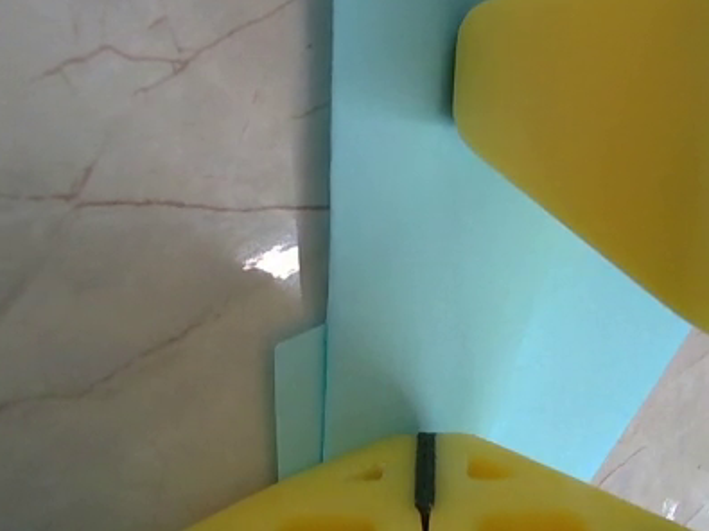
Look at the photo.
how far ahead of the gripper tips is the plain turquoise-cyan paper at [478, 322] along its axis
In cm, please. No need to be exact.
1 cm
